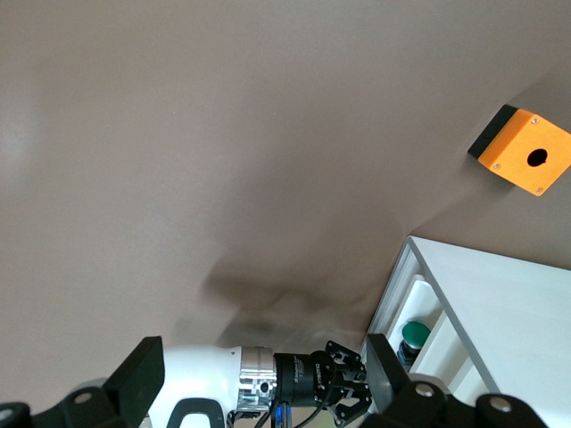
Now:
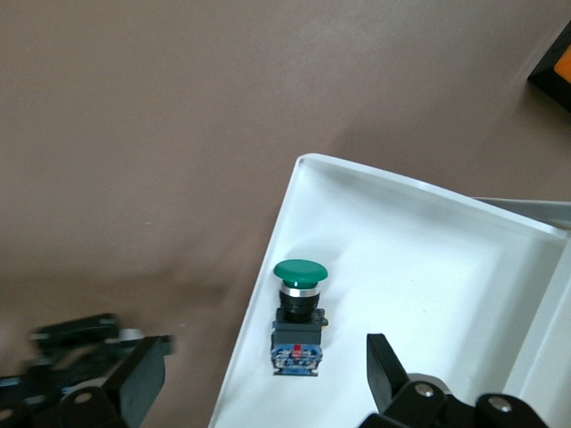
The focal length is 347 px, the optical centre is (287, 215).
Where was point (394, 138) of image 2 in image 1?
[369, 201]
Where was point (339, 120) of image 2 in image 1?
[330, 195]
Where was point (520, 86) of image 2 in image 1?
[462, 157]
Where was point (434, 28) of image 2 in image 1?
[394, 126]
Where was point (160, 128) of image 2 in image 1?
[214, 214]
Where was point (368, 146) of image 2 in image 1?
[351, 208]
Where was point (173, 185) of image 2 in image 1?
[229, 243]
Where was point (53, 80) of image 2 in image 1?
[141, 194]
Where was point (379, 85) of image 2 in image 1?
[356, 170]
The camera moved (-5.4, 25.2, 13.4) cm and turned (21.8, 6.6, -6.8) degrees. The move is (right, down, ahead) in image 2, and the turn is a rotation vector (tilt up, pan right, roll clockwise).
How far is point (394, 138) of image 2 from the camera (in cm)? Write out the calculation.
Match in image 1: (369, 201)
Lens distortion: small
Without the rotation = (369, 201) rotated by (-21.8, -6.6, 6.8) degrees = (324, 345)
Shift in y = 345 - 138 = 207 px
Pixels from centre = 345 - 215 = 130 px
Depth = (focal length * move down - pixels from centre * move ahead) / shift = (347 * 25.2 - 130 * 13.4) / 207 = (8744.4 - 1742) / 207 = 7002.4 / 207 = 33.8 cm
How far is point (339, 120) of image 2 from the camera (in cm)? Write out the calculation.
Match in image 1: (330, 195)
Lens distortion: small
Without the rotation = (330, 195) rotated by (-21.8, -6.6, 6.8) degrees = (285, 334)
Shift in y = 334 - 120 = 214 px
Pixels from centre = 334 - 215 = 119 px
Depth = (focal length * move down - pixels from centre * move ahead) / shift = (347 * 25.2 - 119 * 13.4) / 214 = (8744.4 - 1594.6) / 214 = 7149.8 / 214 = 33.4 cm
